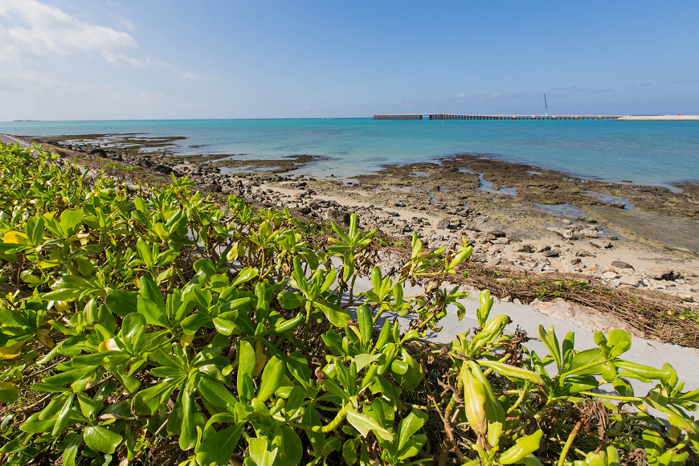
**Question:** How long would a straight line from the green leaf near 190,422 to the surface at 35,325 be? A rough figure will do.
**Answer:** 39 cm

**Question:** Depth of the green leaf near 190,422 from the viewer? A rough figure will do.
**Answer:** 61 cm

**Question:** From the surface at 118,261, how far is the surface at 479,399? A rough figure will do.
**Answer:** 79 cm

